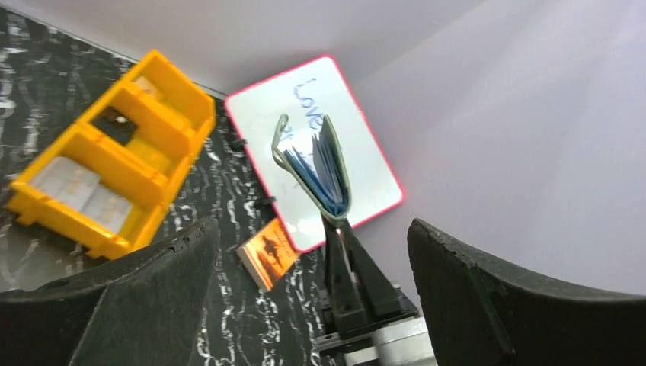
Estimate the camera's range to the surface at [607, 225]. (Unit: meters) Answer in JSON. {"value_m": 0.579}
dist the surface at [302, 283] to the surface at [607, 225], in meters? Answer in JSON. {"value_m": 0.611}
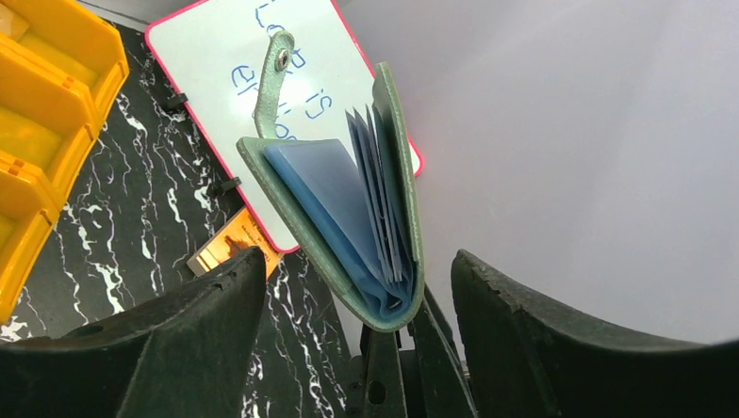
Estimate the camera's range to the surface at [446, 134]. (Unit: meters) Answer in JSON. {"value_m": 0.713}
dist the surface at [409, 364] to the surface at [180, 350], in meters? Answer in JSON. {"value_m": 0.120}
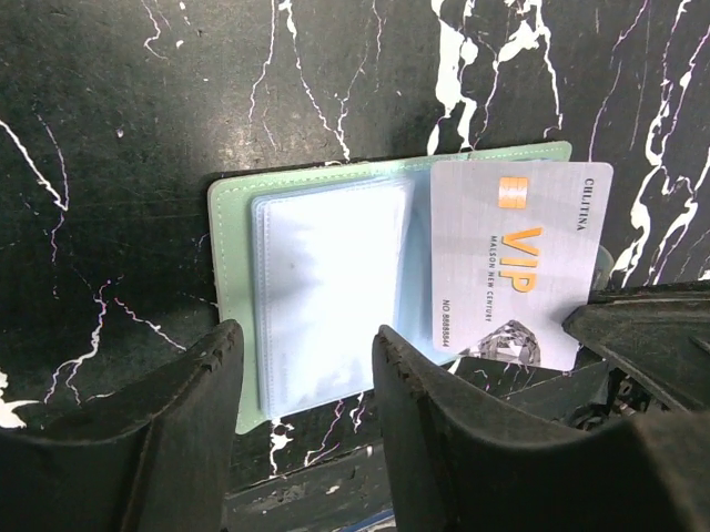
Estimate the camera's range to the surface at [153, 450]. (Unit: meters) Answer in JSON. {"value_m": 0.061}
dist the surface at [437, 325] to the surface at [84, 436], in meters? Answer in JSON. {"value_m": 0.156}
